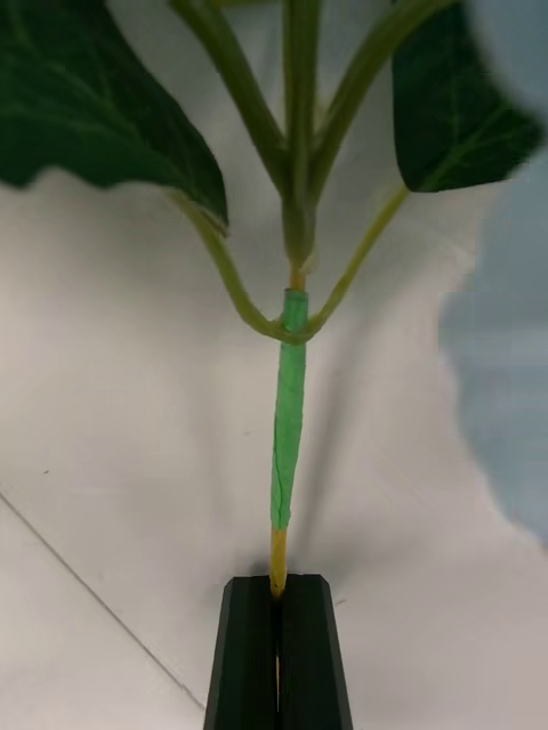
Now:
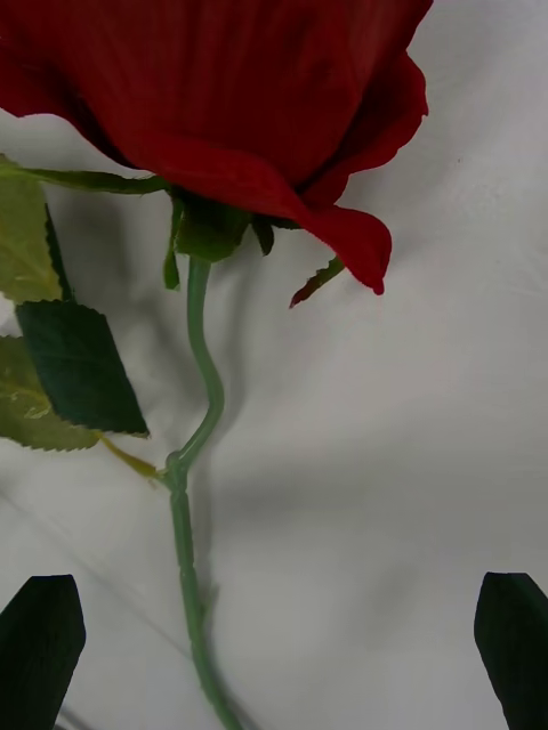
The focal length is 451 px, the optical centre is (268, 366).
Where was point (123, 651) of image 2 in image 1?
out of view
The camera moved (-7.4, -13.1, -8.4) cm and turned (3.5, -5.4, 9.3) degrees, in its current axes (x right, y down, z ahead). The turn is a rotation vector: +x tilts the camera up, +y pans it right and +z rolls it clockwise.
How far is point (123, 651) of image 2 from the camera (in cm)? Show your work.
In image 1: out of view, so can't triangulate
Depth ≈ 17.2 cm
